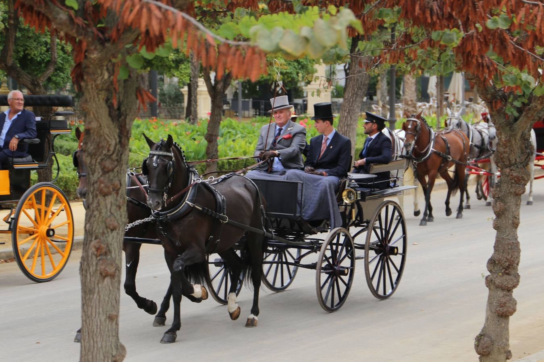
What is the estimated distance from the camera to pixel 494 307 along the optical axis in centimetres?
1130

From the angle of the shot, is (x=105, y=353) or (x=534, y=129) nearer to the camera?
(x=105, y=353)

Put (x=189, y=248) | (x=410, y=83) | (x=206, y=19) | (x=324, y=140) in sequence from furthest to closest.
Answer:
(x=410, y=83) > (x=206, y=19) > (x=324, y=140) > (x=189, y=248)

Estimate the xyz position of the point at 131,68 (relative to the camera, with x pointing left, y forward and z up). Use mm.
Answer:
(701, 7059, 564)

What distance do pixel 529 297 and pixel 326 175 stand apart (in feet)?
9.48

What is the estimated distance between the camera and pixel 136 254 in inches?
568

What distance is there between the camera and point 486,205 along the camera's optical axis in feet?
108

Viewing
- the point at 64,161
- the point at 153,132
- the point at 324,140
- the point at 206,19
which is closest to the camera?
the point at 324,140

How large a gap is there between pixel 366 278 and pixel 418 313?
733 millimetres

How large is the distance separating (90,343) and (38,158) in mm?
12256

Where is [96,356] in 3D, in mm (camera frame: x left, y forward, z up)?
(920, 7430, -922)

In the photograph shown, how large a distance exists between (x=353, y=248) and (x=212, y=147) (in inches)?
511

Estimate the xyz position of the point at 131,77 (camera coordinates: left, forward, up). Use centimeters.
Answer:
(71, 712, 52)

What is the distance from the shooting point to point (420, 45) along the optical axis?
37.0ft

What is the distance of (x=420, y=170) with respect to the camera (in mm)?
28993

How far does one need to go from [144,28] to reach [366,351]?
7471mm

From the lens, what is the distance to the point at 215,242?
1393cm

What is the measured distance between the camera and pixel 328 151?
16913 millimetres

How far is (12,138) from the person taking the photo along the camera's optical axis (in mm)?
18262

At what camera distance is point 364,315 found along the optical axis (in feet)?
50.9

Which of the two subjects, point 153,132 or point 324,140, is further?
point 153,132

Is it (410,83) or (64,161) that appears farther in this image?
(410,83)

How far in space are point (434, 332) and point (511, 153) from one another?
3548 millimetres
